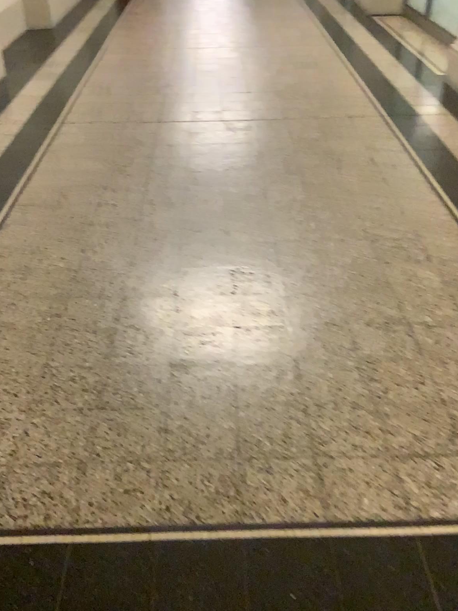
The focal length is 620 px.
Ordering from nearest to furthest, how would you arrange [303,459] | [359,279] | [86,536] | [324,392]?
[86,536], [303,459], [324,392], [359,279]

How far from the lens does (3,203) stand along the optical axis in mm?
2976

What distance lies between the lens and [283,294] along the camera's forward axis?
230 cm

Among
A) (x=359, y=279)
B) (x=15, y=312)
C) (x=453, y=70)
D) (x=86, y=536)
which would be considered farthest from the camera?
(x=453, y=70)

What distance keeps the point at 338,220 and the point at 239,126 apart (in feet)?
4.46

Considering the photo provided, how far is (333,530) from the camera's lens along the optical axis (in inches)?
57.9

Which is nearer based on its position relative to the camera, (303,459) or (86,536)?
(86,536)

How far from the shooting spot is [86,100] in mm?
4349

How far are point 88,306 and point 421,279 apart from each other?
1.24 meters

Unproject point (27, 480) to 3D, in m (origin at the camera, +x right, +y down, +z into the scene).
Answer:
(-0.52, 0.45, 1.60)

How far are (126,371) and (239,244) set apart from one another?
90cm

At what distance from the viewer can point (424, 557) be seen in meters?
1.41

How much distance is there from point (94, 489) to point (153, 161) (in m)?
2.21

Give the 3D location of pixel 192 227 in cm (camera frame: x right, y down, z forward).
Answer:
(-16, -35, 276)

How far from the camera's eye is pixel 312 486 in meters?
1.58

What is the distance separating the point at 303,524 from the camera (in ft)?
4.87

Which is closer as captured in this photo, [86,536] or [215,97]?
[86,536]

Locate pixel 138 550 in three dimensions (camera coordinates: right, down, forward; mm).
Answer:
(-206, 562, 1425)

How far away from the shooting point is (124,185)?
3.13 meters

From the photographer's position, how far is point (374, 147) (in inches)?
140

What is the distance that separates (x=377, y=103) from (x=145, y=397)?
3.18m

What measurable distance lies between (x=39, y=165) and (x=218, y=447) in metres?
2.28
